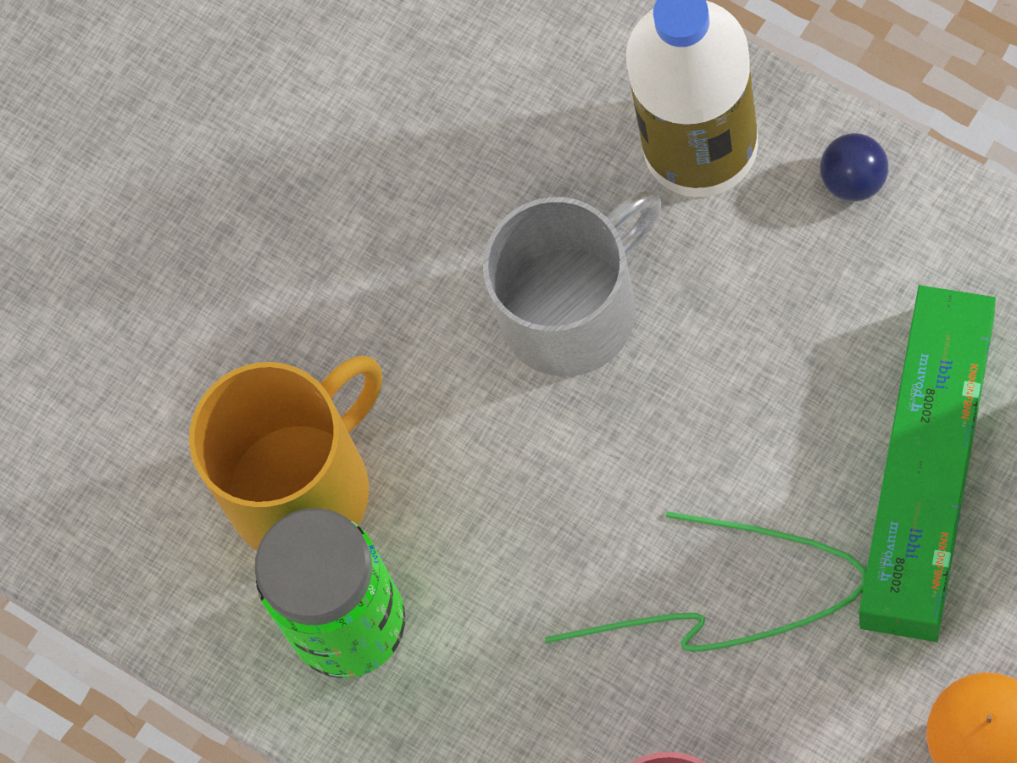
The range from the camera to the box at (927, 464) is 6.4 feet.
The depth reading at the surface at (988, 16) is 9.7 feet.
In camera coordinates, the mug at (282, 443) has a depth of 6.6 feet.
